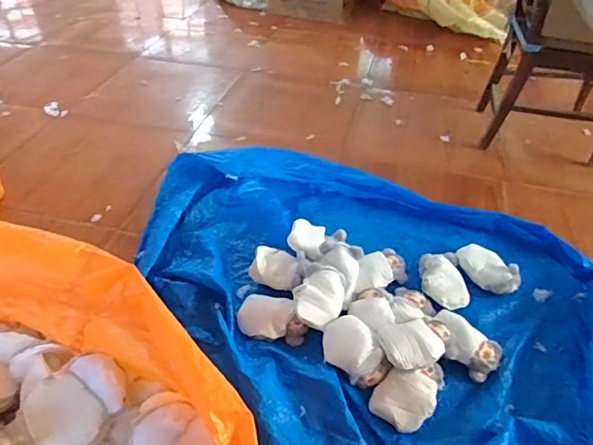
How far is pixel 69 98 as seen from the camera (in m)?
2.018

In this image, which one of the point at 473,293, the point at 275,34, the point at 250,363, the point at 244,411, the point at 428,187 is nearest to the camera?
the point at 244,411

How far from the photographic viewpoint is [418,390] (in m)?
1.029

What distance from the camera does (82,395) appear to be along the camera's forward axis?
2.699 ft

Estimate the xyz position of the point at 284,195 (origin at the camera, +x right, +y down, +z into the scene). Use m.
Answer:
(-0.039, -0.091, 1.569)

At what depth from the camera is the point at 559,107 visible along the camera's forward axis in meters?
2.067

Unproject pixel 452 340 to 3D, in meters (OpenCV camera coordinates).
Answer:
(0.363, 0.276, 1.100)

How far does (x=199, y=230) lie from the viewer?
4.691 feet

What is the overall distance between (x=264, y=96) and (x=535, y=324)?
132.0 centimetres

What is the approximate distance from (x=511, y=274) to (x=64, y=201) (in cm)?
139.6

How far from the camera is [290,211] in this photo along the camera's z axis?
1.540 metres

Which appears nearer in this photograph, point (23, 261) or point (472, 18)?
point (23, 261)

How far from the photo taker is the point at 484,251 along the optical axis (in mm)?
1333

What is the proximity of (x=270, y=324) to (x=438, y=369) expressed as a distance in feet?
1.348

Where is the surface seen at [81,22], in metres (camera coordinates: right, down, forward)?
(-1.157, -1.073, 2.531)

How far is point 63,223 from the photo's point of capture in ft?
4.880

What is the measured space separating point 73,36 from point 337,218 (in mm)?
1824

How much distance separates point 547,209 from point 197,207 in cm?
122.4

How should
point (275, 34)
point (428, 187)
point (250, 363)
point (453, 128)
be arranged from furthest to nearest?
point (275, 34) → point (453, 128) → point (428, 187) → point (250, 363)

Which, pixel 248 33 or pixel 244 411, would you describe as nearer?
pixel 244 411

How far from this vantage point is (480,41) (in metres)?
2.369

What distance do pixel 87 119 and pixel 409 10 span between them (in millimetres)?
1727

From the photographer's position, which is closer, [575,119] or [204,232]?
[204,232]
